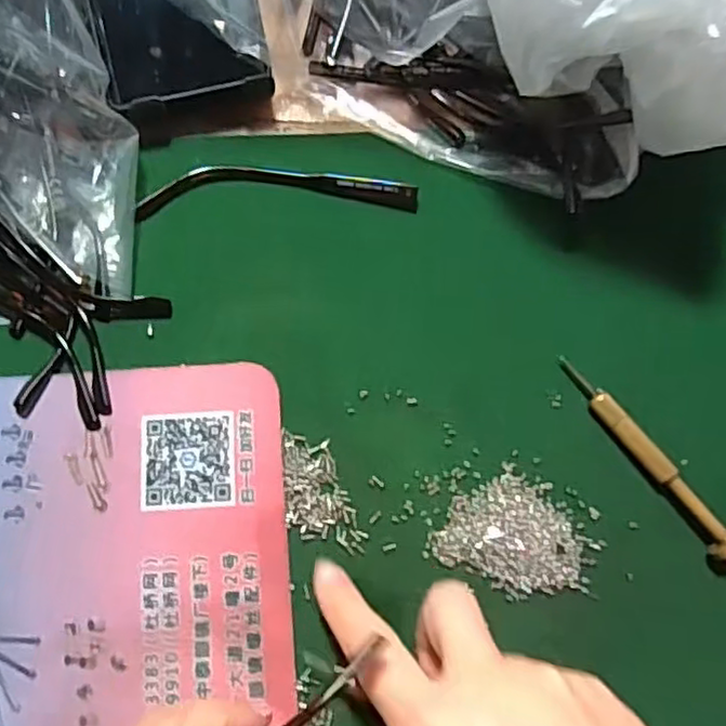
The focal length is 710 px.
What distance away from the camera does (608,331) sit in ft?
1.059

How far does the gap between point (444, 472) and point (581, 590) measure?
0.068 metres

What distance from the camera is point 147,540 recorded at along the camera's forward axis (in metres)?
0.281

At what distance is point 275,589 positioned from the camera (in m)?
0.282

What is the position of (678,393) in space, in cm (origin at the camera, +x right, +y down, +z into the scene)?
(13.1, 1.2, 31.9)

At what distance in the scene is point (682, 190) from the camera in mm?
332

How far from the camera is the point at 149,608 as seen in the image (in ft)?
0.905

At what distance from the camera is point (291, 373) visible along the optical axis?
304 mm

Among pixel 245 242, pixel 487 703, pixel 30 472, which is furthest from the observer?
pixel 245 242

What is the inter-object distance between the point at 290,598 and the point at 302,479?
0.046 m

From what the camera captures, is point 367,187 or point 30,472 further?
point 367,187

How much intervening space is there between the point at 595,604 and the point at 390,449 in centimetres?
9.8

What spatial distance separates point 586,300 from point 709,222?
0.065 m

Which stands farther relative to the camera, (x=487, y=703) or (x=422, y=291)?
(x=422, y=291)

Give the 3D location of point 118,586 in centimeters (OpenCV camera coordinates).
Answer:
(-9.8, 8.9, 27.7)

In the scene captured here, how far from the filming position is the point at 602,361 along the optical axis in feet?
1.052

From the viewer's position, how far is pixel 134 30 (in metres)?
0.306

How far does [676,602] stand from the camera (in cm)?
30.0

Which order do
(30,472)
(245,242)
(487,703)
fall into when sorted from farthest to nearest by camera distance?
1. (245,242)
2. (30,472)
3. (487,703)

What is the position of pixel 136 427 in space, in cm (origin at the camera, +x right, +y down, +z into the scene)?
(-9.6, 2.7, 29.2)

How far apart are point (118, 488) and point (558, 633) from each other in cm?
18.3

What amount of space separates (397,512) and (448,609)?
0.154 feet

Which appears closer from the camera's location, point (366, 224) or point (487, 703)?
point (487, 703)
